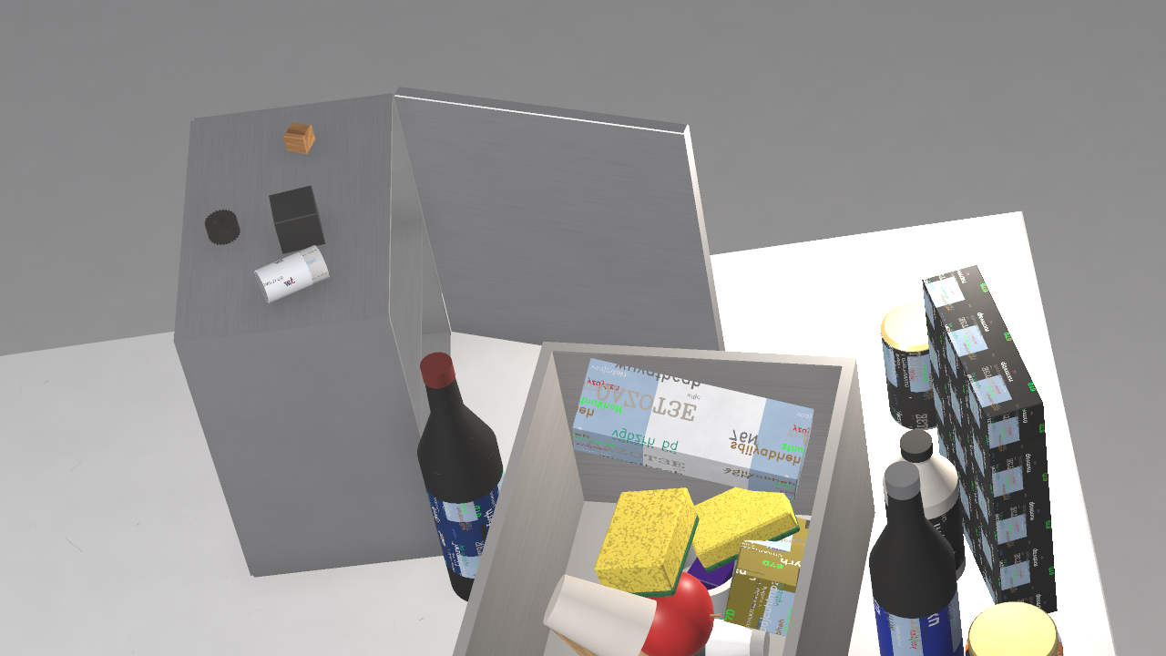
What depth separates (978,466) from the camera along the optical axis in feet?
10.164

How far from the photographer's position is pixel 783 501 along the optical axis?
3157 mm

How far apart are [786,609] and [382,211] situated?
535 millimetres

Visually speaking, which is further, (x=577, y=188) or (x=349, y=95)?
(x=349, y=95)

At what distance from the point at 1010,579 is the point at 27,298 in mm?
2226

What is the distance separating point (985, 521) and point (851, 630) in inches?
6.83

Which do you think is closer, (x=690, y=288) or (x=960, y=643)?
(x=960, y=643)

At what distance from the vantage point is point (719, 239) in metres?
4.884

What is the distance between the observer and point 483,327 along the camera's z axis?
3.548 m

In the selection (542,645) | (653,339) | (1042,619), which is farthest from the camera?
(653,339)

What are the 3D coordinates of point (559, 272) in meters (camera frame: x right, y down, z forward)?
(-0.023, -0.056, 3.444)

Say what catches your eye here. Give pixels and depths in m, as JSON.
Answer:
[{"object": "bottle", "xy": [914, 576], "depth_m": 2.998}, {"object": "cup", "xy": [599, 617], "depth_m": 3.014}]

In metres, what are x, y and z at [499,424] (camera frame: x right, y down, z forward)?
(-0.085, 0.098, 3.473)

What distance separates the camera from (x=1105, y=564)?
14.344ft

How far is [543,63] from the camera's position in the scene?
5.204 metres

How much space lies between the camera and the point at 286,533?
3.330 metres

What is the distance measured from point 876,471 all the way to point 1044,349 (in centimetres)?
22.7

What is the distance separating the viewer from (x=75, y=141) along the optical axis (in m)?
5.232
